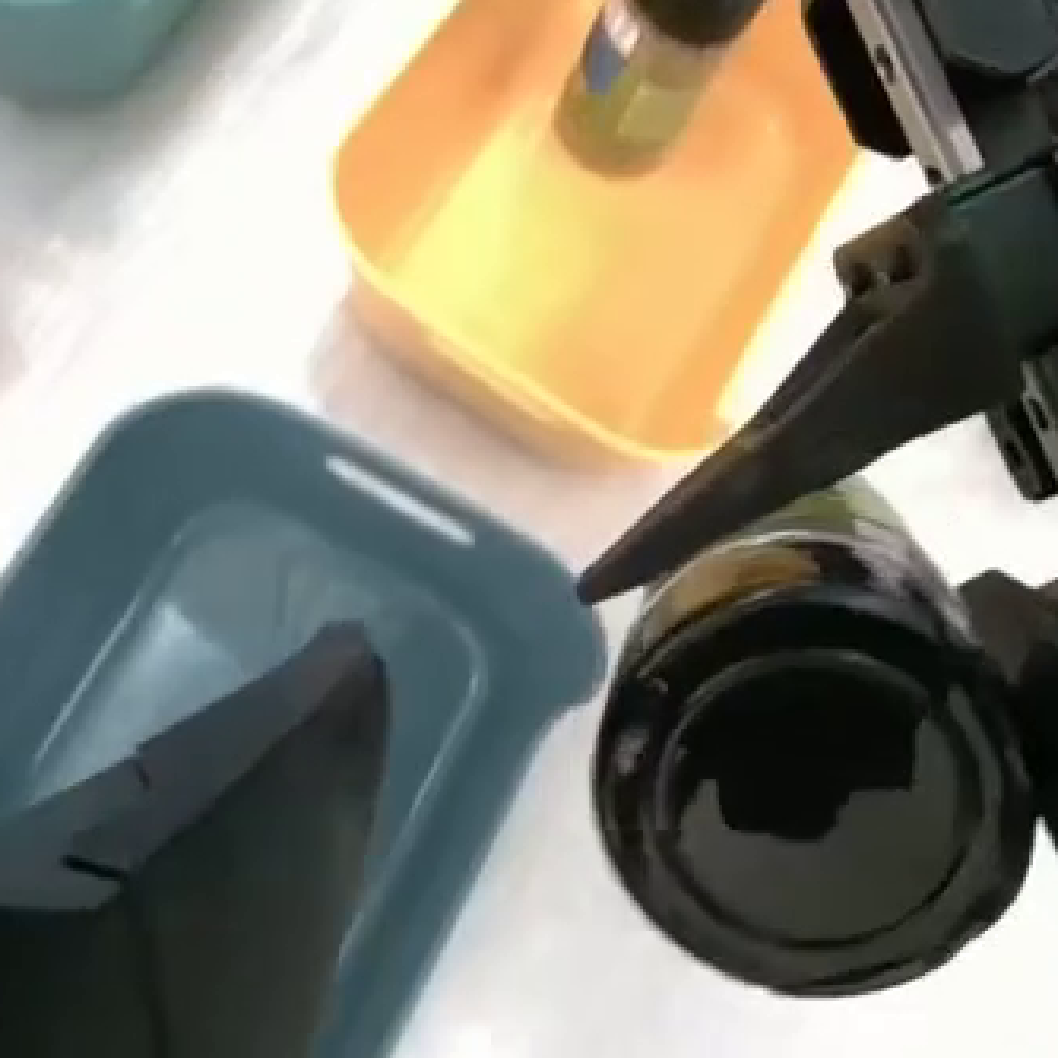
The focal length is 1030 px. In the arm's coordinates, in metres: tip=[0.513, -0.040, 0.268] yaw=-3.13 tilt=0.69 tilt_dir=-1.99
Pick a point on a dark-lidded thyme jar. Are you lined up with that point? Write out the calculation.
Dark-lidded thyme jar: pixel (815, 806)
Going straight down, the gripper lands at: (696, 676)
Gap right in the picture: about 0.006 m
Gap up in the picture: about -0.013 m
Picture right, in the arm's axes = (cos(yaw), sin(yaw)) = (cos(-3.13), sin(-3.13)) = (-1.000, -0.012)
Picture up, in the arm's axes = (-sin(yaw), cos(yaw)) = (0.012, -1.000)
Move = gap right * picture right + gap up * picture up = 0.006 * (-1.000, -0.012) + (-0.013) * (0.012, -1.000) = (-0.006, 0.013) m
Target = tip + move = (0.513, -0.040) + (-0.006, 0.013) = (0.507, -0.027) m
Distance to move = sqrt((-0.006)^2 + 0.013^2) = 0.014 m
Lined up (within 0.02 m)? 0.014 < 0.02, so yes
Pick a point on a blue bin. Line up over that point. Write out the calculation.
Blue bin: pixel (235, 533)
Going straight down, the gripper lands at: (696, 676)
Gap right in the picture: about -0.054 m
Gap up in the picture: about 0.065 m
Picture right, in the arm's axes = (cos(yaw), sin(yaw)) = (cos(-3.13), sin(-3.13)) = (-1.000, -0.012)
Picture up, in the arm's axes = (-sin(yaw), cos(yaw)) = (0.012, -1.000)
Move = gap right * picture right + gap up * picture up = -0.054 * (-1.000, -0.012) + 0.065 * (0.012, -1.000) = (0.055, -0.064) m
Target = tip + move = (0.513, -0.040) + (0.055, -0.064) = (0.568, -0.104) m
Distance to move = sqrt(0.055^2 + (-0.064)^2) = 0.084 m
Lined up already (within 0.02 m)? 0.084 >= 0.02, so no
